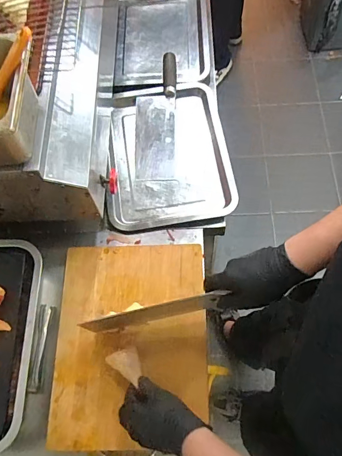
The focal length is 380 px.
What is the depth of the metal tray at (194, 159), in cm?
81.0
